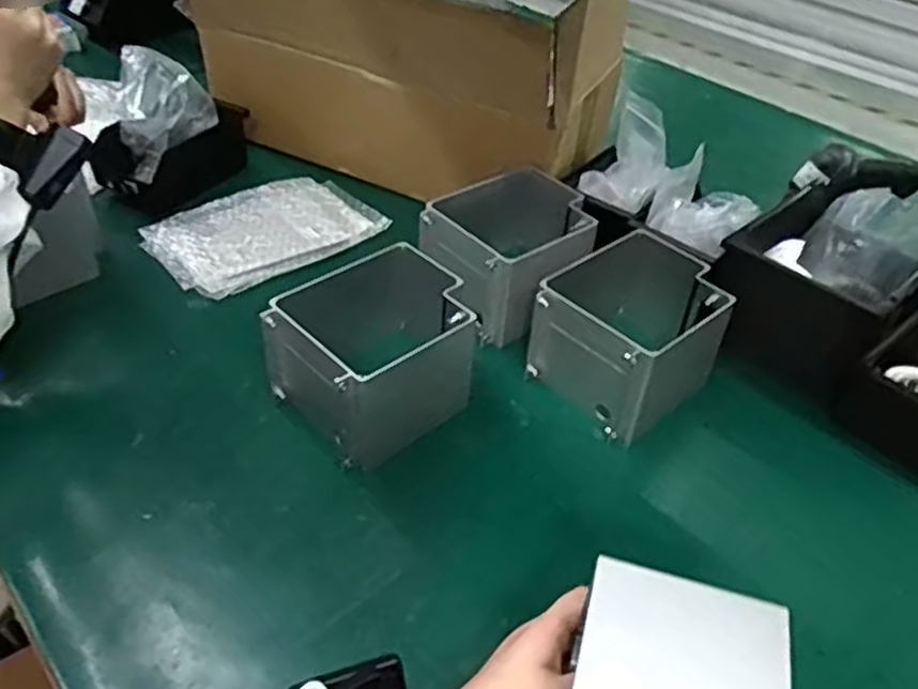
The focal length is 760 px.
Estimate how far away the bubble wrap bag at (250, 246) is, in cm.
87.0
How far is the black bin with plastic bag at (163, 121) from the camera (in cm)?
90.6
